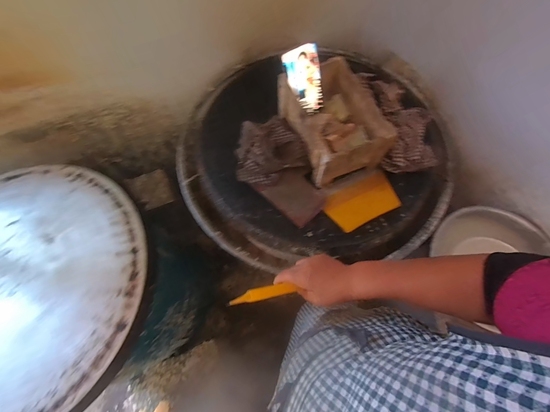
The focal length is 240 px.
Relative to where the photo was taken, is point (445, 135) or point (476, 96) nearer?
point (476, 96)

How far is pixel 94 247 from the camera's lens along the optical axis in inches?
23.01

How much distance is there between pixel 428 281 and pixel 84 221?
2.435 feet

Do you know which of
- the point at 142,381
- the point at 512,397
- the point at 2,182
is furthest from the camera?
the point at 142,381

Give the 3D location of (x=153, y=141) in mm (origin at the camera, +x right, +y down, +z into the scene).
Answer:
(-513, -273, 1029)

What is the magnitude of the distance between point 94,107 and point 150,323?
731 millimetres

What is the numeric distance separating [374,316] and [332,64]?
1.851ft

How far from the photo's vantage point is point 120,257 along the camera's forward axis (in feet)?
1.897

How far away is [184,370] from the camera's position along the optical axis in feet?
3.231

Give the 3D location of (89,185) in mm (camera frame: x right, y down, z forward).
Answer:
(-492, -54, 648)

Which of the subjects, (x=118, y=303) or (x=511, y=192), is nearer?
(x=118, y=303)

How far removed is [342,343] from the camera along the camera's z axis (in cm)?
32.3

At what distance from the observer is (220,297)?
46.91 inches

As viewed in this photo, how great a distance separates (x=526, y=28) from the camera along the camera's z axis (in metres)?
0.407

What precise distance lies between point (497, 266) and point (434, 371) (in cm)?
18.8

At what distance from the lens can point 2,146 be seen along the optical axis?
75.6 centimetres

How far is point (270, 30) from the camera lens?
39.37 inches

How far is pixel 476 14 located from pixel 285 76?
403 millimetres

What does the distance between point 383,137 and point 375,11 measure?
577 mm

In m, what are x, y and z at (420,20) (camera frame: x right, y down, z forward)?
(0.386, -0.493, 0.648)

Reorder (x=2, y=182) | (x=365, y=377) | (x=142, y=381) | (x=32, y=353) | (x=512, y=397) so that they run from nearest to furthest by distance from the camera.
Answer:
1. (x=512, y=397)
2. (x=365, y=377)
3. (x=32, y=353)
4. (x=2, y=182)
5. (x=142, y=381)

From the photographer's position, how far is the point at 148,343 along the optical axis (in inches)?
27.04

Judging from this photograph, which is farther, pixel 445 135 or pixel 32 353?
pixel 445 135
